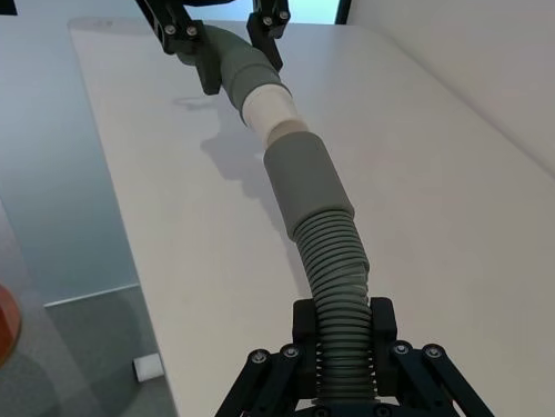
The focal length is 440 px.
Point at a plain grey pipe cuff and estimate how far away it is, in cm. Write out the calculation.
Position in the image: (300, 168)
Edge pixels: (274, 192), (334, 170)
Apparent span = √((334 - 274)² + (192 - 170)²) = 64 px
Physical span ≈ 3.0 cm
Depth = focal length · physical span / apparent span = 440 · 3.0 / 64 = 20.6 cm
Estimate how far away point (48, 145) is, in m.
0.92
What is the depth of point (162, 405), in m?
1.17
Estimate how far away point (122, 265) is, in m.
1.31
